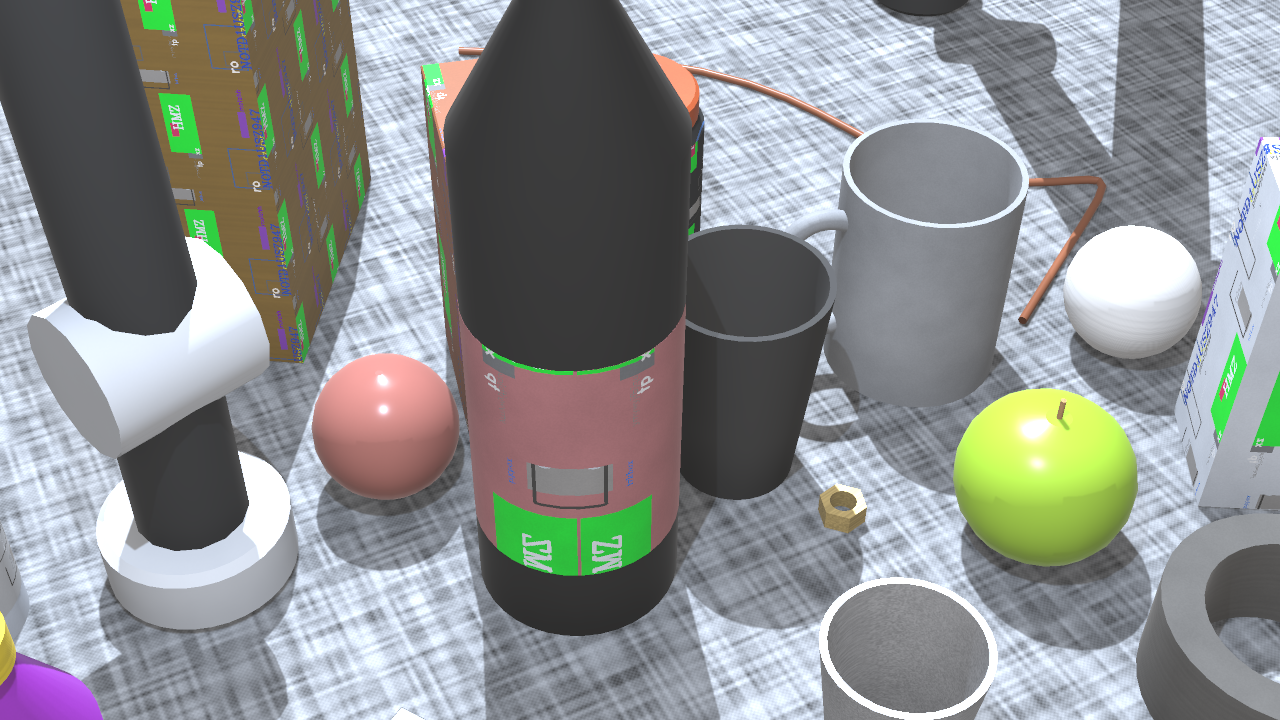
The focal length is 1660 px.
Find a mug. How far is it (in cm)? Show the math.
Position in the image: (917, 272)
Edges: (868, 396), (925, 119)
Apparent span = sqrt((925 - 868)**2 + (396 - 119)**2) = 283 px
Actual span ~ 13.8 cm
Distance = focal length * actual span / apparent span = 1660 * 13.8 / 283 = 80.9 cm
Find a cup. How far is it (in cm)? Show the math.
Position in the image: (749, 375)
Edges: (754, 497), (763, 227)
Apparent span = sqrt((763 - 754)**2 + (497 - 227)**2) = 270 px
Actual span ~ 12.5 cm
Distance = focal length * actual span / apparent span = 1660 * 12.5 / 270 = 76.9 cm
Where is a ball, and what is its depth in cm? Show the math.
Position in the image: (1132, 292)
Edges: (1132, 226), (1132, 358)
Apparent span = 358 - 226 = 132 px
Actual span ~ 6.5 cm
Distance = focal length * actual span / apparent span = 1660 * 6.5 / 132 = 81.7 cm
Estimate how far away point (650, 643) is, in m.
0.708
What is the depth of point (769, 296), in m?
0.761
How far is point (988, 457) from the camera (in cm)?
70.8
